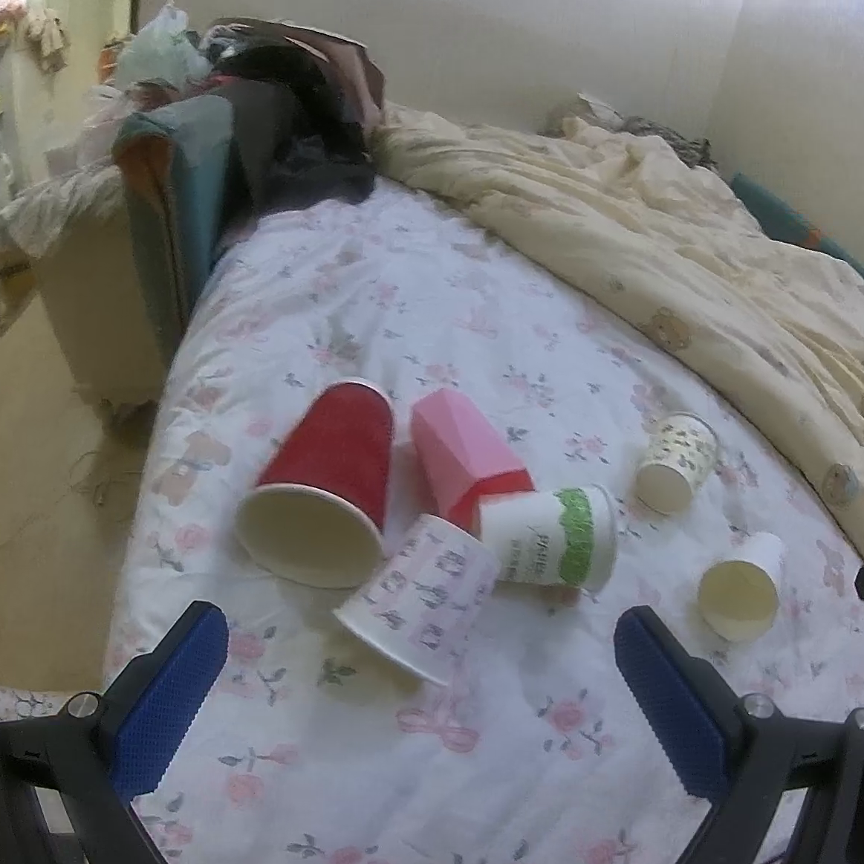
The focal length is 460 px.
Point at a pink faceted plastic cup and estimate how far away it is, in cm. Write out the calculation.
Position in the image: (463, 458)
Edge pixels: (426, 476), (496, 432)
Size in the image = √((496 − 426)² + (476 − 432)²) = 83 px
Physical size ≈ 5.6 cm
Distance from the camera = focal length × physical size ÷ size in the image = 460 × 5.6 ÷ 83 = 31.0 cm
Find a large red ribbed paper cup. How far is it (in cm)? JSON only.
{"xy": [311, 521], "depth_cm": 23.6}
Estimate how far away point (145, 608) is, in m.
0.227
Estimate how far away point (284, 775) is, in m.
0.193
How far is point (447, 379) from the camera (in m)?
0.413
